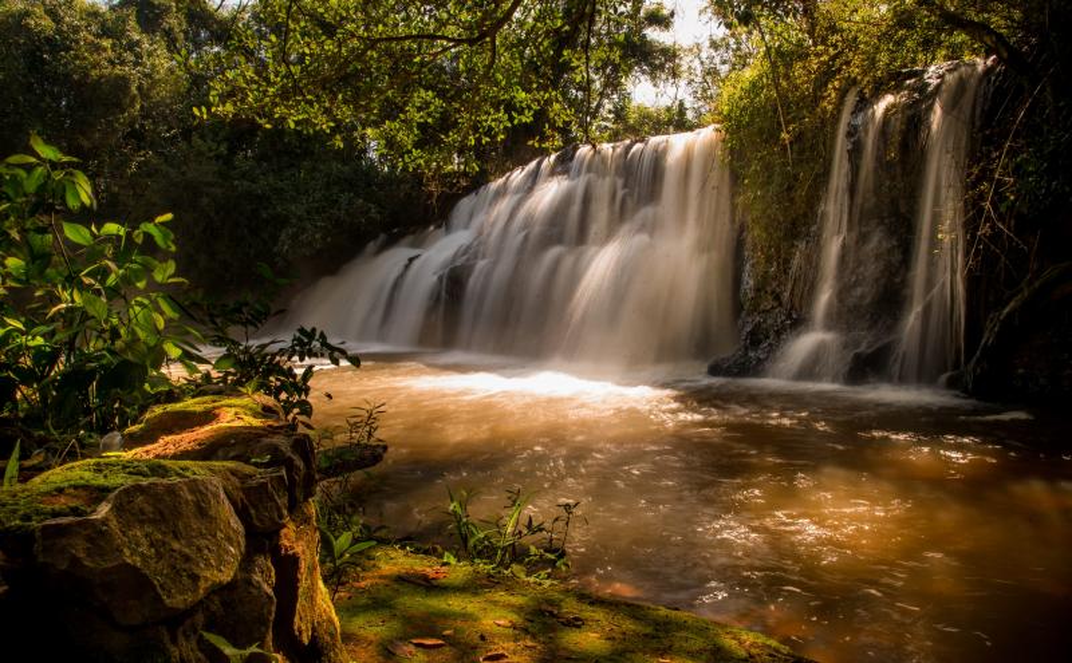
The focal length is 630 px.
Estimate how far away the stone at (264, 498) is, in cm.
146.9
